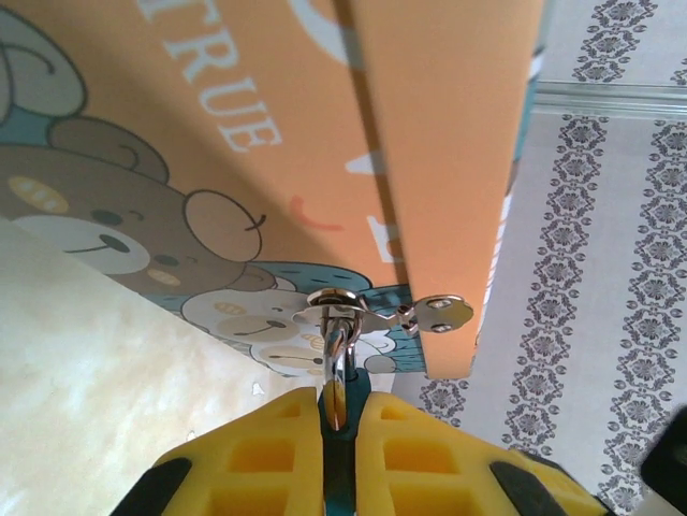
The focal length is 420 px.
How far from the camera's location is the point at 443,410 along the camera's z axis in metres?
0.668

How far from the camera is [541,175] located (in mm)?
708

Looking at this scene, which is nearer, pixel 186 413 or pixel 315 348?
pixel 315 348

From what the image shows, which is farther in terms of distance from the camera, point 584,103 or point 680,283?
point 584,103

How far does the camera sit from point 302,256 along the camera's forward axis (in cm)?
7.6

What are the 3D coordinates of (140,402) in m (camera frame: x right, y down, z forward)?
(-0.071, 0.051, 0.151)

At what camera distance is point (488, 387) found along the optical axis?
657mm

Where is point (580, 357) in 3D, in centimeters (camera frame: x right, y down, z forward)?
(36.7, 14.4, 63.0)

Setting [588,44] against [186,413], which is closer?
[186,413]

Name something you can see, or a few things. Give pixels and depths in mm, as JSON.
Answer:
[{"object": "shackle", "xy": [335, 353], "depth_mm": 84}, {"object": "LOVE box", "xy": [451, 161], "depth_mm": 51}]

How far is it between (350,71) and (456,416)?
0.698 meters

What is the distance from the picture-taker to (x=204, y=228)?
71 millimetres

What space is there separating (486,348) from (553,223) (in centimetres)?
23.2

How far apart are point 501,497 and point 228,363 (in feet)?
0.539

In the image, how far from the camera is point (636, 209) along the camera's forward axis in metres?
0.653

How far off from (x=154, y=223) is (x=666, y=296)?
75.3 centimetres

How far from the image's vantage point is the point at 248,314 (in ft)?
0.352

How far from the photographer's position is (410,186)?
0.056 metres
